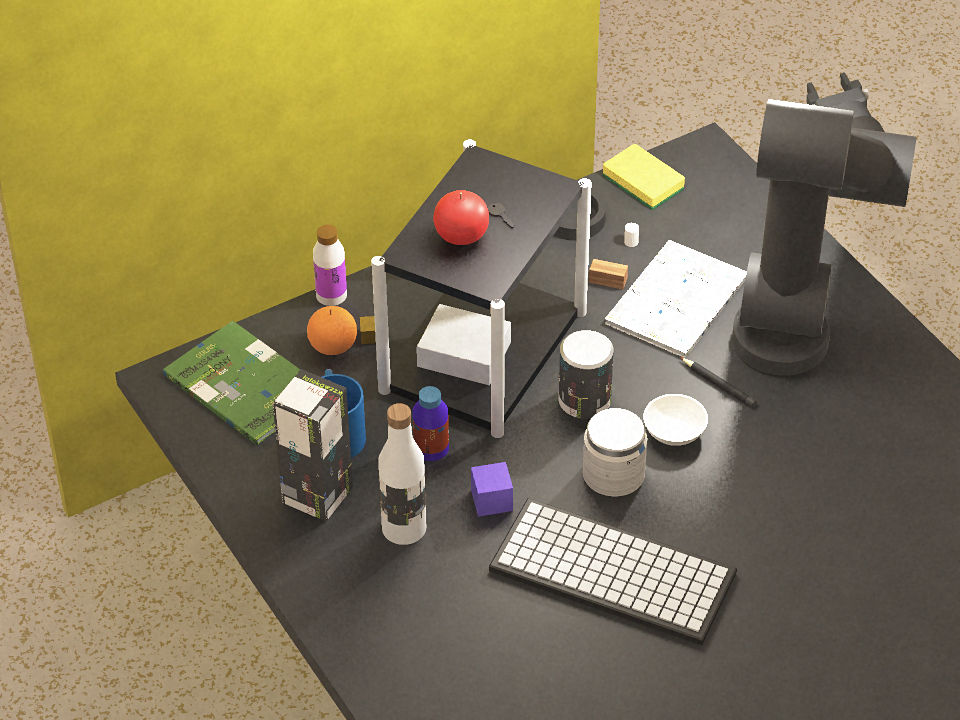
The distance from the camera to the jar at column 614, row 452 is 319 cm.
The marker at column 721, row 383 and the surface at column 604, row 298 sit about 24 cm from each other.
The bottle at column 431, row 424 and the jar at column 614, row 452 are 25 cm apart.
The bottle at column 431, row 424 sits 325 cm from the camera.
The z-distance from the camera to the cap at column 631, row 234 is 358 cm.
